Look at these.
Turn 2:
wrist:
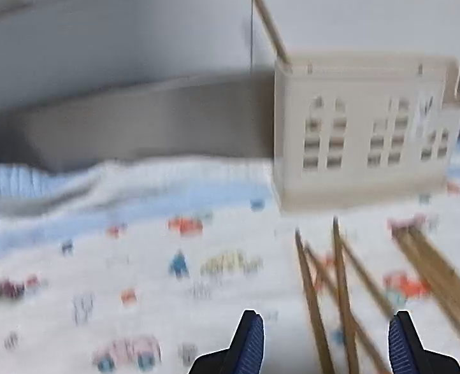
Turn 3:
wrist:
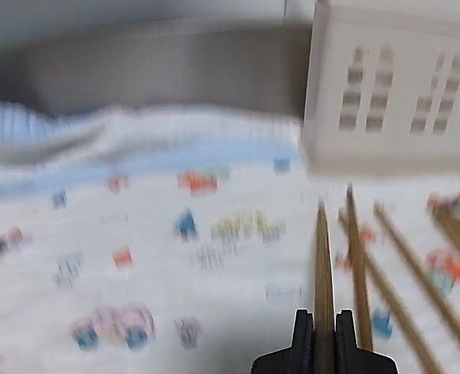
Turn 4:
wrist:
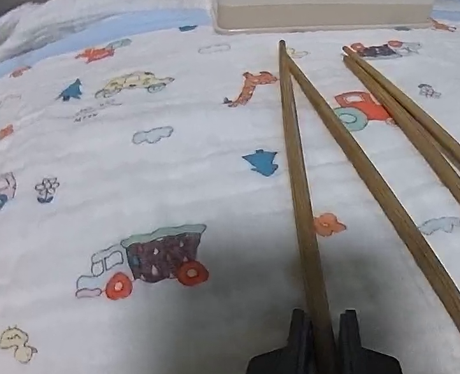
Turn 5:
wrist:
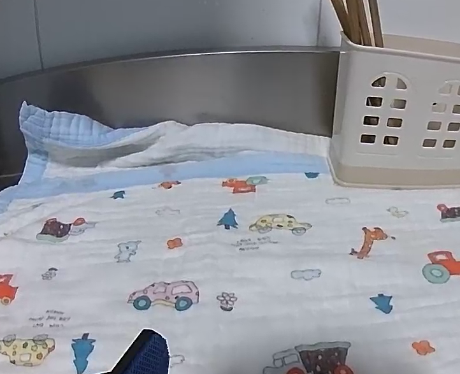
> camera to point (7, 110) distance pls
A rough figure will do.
around 43 cm
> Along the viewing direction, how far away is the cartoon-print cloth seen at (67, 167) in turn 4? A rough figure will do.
around 19 cm
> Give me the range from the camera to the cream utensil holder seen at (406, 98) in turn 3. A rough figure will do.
around 28 cm
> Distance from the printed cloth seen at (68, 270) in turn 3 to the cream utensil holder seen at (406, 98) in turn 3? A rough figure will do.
around 28 cm
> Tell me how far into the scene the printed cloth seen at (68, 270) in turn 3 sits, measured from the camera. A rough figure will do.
around 25 cm
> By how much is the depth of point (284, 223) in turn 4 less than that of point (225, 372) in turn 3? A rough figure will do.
3 cm
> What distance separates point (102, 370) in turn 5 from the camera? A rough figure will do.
around 22 cm
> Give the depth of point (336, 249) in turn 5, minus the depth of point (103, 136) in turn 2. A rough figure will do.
-11 cm
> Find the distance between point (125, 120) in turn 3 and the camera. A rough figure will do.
around 36 cm
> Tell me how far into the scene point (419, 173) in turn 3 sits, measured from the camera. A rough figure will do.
around 32 cm
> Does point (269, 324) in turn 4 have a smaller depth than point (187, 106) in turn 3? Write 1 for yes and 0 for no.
1
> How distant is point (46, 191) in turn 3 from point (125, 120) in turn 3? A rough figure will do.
around 10 cm
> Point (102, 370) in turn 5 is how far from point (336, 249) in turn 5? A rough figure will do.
around 20 cm
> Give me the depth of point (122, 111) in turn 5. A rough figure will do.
around 44 cm
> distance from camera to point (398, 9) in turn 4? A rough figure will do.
around 28 cm
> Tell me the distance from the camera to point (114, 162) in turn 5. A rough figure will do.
around 43 cm
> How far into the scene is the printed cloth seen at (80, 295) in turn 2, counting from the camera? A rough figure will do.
around 31 cm
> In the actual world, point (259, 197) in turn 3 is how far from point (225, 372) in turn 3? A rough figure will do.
around 15 cm
